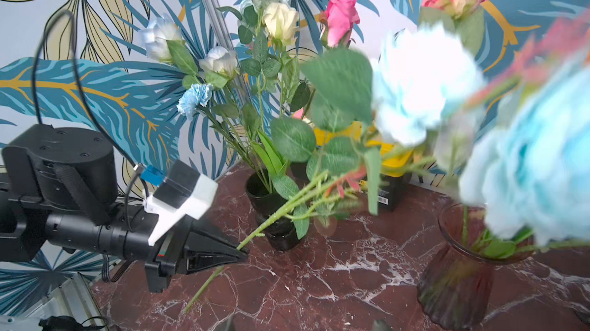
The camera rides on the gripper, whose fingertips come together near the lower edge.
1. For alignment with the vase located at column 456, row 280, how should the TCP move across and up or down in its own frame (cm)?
Right 22.2 cm, then down 16.3 cm.
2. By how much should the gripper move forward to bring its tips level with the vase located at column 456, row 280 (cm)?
18.9 cm.
